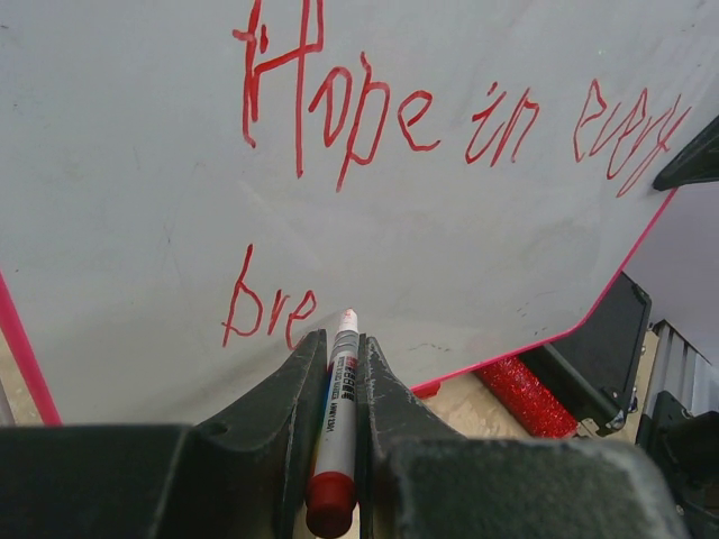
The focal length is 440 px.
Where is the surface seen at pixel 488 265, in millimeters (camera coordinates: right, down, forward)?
(75, -5, 273)

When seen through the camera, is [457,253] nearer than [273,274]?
No

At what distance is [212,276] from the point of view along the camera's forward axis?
17.6 centimetres

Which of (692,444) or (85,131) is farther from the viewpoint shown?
(692,444)

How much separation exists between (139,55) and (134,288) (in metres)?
0.08

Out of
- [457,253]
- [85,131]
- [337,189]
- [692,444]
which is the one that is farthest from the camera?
[692,444]

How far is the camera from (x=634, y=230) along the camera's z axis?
1.143 ft

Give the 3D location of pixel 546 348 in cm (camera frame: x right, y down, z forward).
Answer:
(17.1, 7.2, 41.8)

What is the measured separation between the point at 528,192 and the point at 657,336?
61.9 cm

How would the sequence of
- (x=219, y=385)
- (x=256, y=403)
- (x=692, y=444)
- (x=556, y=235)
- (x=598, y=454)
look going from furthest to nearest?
(x=692, y=444) → (x=556, y=235) → (x=219, y=385) → (x=256, y=403) → (x=598, y=454)

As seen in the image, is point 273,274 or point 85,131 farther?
point 273,274

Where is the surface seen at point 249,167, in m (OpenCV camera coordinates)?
(-0.042, -0.037, 0.155)

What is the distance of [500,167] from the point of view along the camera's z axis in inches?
8.72

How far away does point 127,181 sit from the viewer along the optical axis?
13.7 cm

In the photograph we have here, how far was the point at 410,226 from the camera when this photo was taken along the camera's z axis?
0.707 ft

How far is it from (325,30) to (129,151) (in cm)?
7.2

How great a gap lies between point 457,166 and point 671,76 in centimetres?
14.7

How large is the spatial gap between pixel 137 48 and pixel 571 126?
7.98 inches

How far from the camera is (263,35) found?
5.17 inches

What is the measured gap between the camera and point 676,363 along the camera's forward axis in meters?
0.67

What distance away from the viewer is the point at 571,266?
0.33 meters

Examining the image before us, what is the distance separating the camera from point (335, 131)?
163 mm

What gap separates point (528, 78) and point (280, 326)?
0.530 feet
